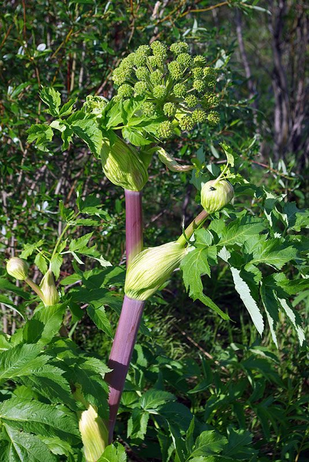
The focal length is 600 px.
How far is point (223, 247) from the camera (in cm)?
70.9
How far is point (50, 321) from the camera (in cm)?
77.7
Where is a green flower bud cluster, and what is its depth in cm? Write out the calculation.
Pixel: (169, 85)
Edges: (123, 60), (218, 113)
Apparent span = sqrt((218 - 123)**2 + (113 - 60)**2) = 109 px
Actual span ~ 12.7 cm
Depth = focal length * actual span / apparent span = 600 * 12.7 / 109 = 69.9 cm
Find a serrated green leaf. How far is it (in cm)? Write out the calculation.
Pixel: (248, 295)
Edges: (236, 268), (261, 333)
Apparent span = sqrt((261 - 236)**2 + (333 - 268)**2) = 70 px
Actual span ~ 7.9 cm
Depth = focal length * actual span / apparent span = 600 * 7.9 / 70 = 67.7 cm
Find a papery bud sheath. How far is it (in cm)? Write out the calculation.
Pixel: (152, 269)
Edges: (126, 294), (180, 243)
Apparent span = sqrt((180 - 126)**2 + (294 - 243)**2) = 74 px
Actual span ~ 9.2 cm
Depth = focal length * actual span / apparent span = 600 * 9.2 / 74 = 74.6 cm
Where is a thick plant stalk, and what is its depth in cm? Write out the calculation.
Pixel: (126, 312)
Edges: (111, 442), (138, 191)
Apparent span = sqrt((138 - 111)**2 + (442 - 191)**2) = 252 px
Actual span ~ 33.0 cm
Depth = focal length * actual span / apparent span = 600 * 33.0 / 252 = 78.6 cm
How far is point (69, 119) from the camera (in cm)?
70.5
